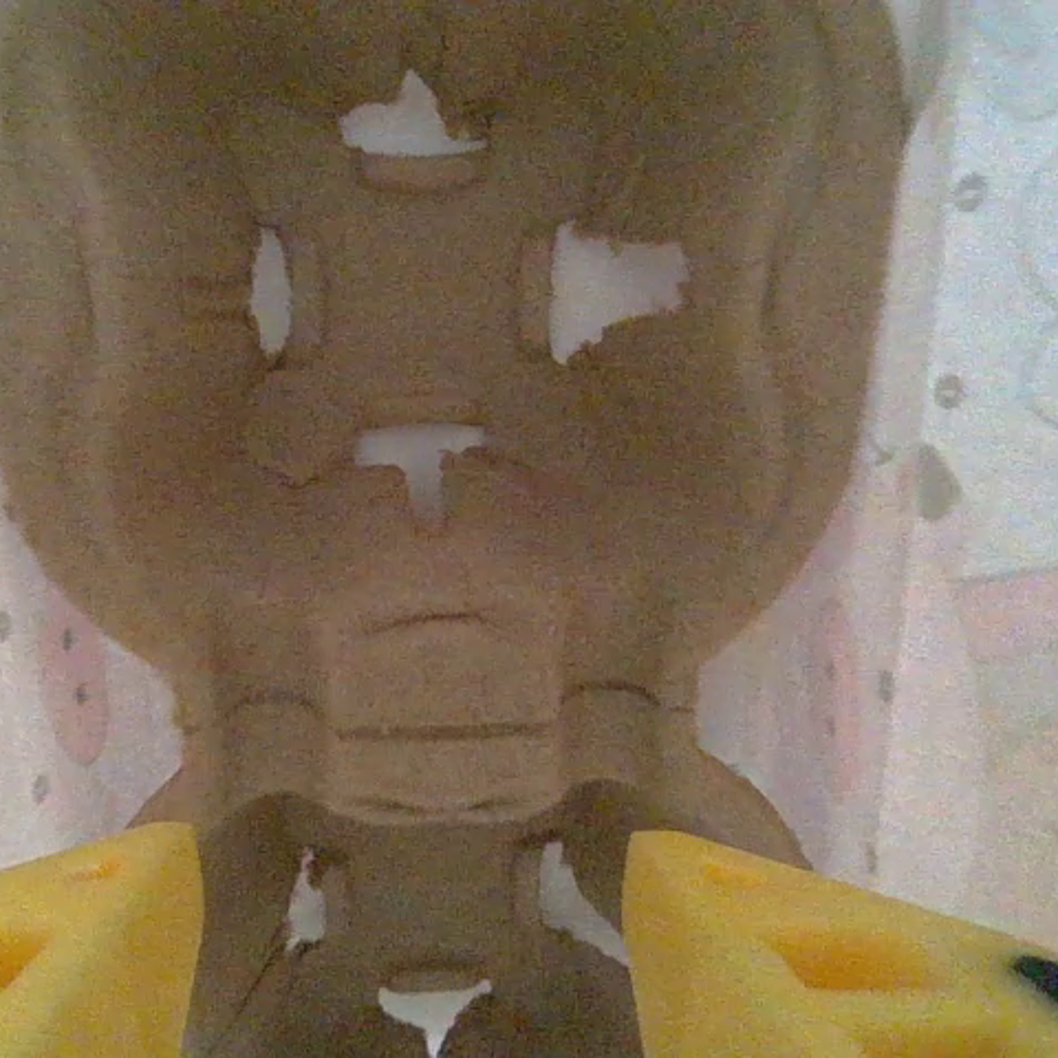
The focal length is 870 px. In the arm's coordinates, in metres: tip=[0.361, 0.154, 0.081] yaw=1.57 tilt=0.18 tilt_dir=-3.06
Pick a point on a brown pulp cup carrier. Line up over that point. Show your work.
Brown pulp cup carrier: pixel (419, 441)
Where the gripper would land: (416, 772)
Error right in the image ~ 0.000 m
Error up in the image ~ 0.037 m
Image right, in the arm's axes = (cos(yaw), sin(yaw)) = (cos(1.57), sin(1.57)) = (0.001, 1.000)
Image up, in the arm's axes = (-sin(yaw), cos(yaw)) = (-1.000, 0.001)
Move = error right * image right + error up * image up = 0.000 * (0.001, 1.000) + 0.037 * (-1.000, 0.001) = (-0.037, 0.000) m
New position = tip + move = (0.361, 0.154) + (-0.037, 0.000) = (0.324, 0.154) m
Distance to move = sqrt((-0.037)**2 + 0.000**2) = 0.037 m
Lined up before the move (within 0.02 m)? 0.037 >= 0.02, so no
